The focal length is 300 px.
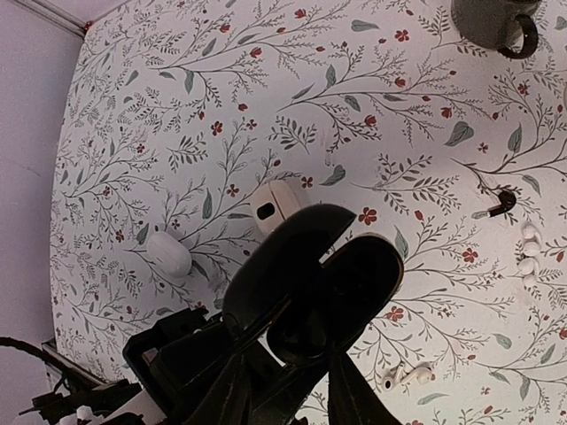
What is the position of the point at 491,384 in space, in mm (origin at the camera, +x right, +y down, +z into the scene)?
(204, 172, 215)

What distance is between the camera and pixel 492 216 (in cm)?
23.1

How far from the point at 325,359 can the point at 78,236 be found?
481 mm

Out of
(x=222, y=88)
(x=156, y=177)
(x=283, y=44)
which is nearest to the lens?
(x=283, y=44)

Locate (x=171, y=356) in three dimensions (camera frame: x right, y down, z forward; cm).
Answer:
(-4.8, 6.2, 11.3)

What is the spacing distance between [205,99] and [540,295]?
1.413 feet

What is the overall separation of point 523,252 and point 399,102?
190mm

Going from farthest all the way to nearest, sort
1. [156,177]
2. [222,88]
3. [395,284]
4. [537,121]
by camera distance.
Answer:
[156,177]
[222,88]
[537,121]
[395,284]

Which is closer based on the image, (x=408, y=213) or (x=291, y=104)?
(x=408, y=213)

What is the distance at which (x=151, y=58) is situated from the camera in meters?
0.395

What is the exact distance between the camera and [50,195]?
1.707 feet

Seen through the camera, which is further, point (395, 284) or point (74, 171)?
point (74, 171)

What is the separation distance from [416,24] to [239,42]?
21.6cm

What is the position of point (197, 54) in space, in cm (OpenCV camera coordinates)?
(-11.9, -21.3, 36.3)

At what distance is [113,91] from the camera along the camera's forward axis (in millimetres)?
420

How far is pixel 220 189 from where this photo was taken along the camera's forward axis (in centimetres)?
33.0

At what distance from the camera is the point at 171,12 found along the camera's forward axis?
395mm

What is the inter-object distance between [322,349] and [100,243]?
0.424 m

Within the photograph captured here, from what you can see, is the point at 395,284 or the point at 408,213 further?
the point at 408,213

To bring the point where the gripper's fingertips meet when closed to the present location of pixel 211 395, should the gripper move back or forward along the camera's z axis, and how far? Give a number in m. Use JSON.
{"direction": "back", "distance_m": 0.027}

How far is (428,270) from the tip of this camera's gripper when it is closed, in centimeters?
20.4

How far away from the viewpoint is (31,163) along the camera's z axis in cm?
47.1

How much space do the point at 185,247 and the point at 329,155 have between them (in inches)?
7.62

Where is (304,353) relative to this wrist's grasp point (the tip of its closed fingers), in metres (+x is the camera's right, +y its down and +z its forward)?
(0.005, -0.006, -0.003)

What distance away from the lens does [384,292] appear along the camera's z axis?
85mm

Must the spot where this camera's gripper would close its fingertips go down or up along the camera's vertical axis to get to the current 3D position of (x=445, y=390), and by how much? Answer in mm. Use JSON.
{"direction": "down", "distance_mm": 125}

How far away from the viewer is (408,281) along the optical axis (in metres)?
0.256
